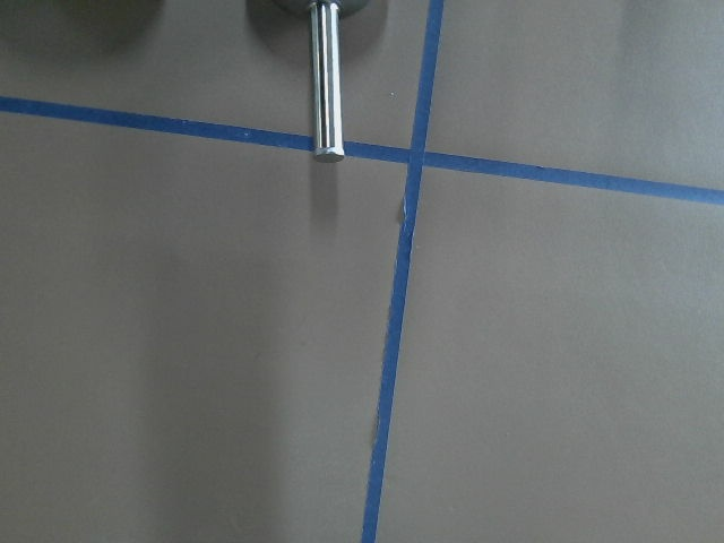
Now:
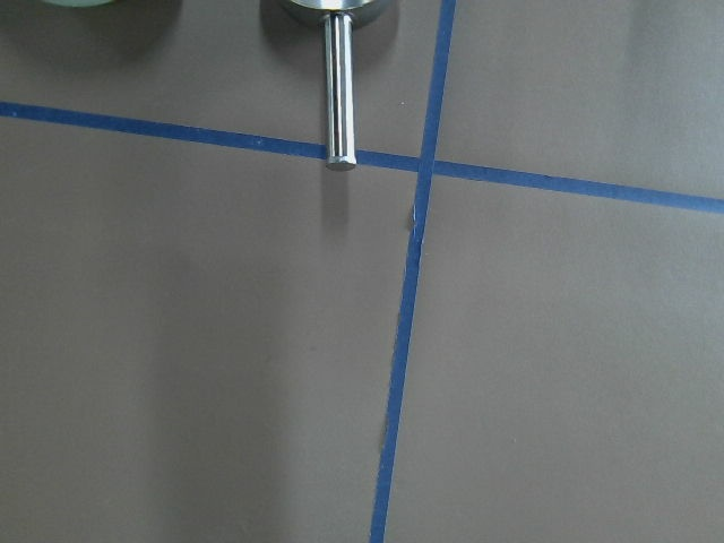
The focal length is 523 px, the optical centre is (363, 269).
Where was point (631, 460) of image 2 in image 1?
[625, 454]
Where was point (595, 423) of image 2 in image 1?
[589, 416]
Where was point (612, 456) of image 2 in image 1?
[606, 449]
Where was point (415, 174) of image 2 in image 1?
[405, 166]
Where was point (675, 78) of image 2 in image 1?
[669, 67]
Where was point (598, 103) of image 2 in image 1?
[591, 92]
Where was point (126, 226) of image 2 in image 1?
[111, 221]
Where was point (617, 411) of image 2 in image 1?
[610, 404]
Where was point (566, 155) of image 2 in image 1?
[558, 146]
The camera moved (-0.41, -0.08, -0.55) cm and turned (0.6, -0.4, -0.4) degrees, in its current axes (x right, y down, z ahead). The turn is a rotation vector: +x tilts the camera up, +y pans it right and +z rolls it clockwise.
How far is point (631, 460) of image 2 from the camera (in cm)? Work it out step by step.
Same point in image 1: (625, 454)
Lens distortion: small
With the camera's turn undone = (625, 454) rotated by (-0.6, 0.4, 0.4) degrees = (629, 463)
Shift in y = 463 - 460 = 3 px, too small to triangulate
Depth ≈ 37.9 cm
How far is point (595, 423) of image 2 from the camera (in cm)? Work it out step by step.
Same point in image 1: (589, 416)
Lens distortion: small
With the camera's turn undone = (589, 416) rotated by (-0.6, 0.4, 0.4) degrees = (593, 424)
Shift in x = 593 - 595 = -2 px, too small to triangulate
Depth ≈ 37.8 cm
